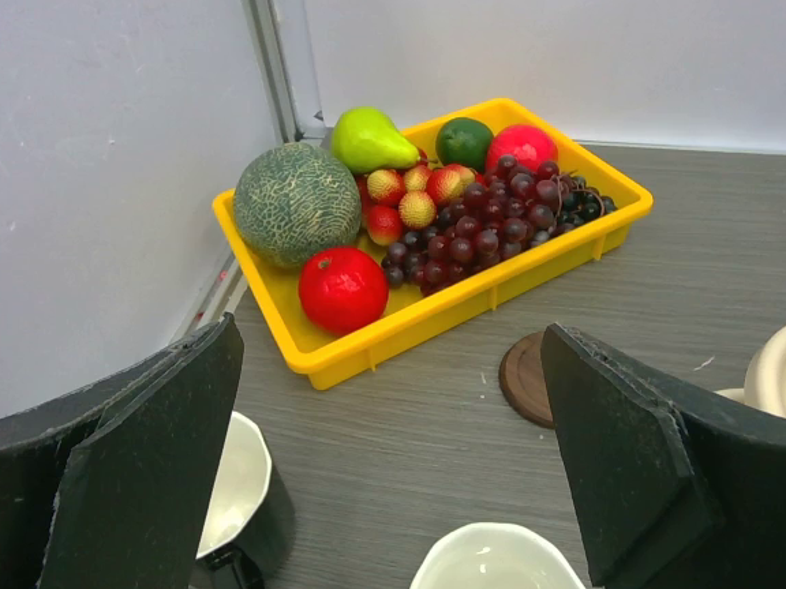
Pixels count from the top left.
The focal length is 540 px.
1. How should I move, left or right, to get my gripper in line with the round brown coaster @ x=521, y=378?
right
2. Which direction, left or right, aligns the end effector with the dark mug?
left
